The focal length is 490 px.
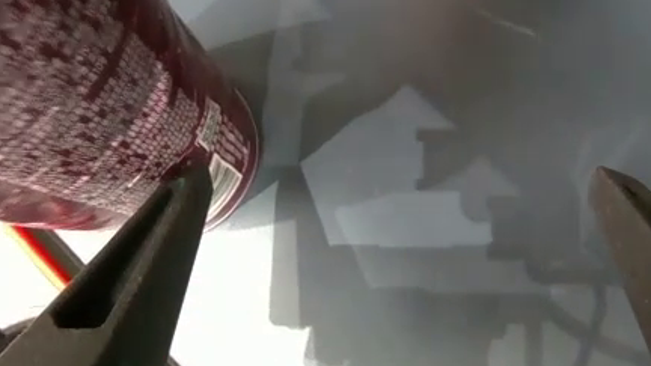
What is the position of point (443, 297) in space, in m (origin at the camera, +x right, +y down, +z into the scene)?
(0.047, 0.045, 0.191)

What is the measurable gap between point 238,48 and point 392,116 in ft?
0.23

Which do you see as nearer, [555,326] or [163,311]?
[163,311]

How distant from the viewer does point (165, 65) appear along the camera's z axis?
107mm

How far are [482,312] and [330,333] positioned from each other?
60 millimetres

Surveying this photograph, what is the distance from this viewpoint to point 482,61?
0.21 meters

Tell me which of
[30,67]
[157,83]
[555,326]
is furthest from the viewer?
[555,326]

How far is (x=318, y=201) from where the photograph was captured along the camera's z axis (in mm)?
199

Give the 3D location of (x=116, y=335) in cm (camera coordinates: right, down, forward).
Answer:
(-3.2, 2.3, 7.8)

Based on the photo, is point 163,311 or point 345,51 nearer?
point 163,311

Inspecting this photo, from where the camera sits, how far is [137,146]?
11.4 centimetres

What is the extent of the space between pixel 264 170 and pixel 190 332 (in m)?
0.07

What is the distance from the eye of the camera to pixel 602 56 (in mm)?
211

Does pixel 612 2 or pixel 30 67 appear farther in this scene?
pixel 612 2

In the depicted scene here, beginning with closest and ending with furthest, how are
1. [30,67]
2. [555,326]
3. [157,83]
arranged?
[30,67]
[157,83]
[555,326]

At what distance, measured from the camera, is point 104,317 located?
85 mm

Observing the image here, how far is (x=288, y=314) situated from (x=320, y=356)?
2.0cm

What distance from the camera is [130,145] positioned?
0.11 metres

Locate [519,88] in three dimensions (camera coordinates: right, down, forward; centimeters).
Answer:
(8.4, -4.1, 20.8)

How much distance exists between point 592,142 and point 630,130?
0.73 inches

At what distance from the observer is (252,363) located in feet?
0.61

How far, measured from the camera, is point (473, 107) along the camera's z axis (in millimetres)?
207

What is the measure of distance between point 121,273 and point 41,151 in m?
0.03
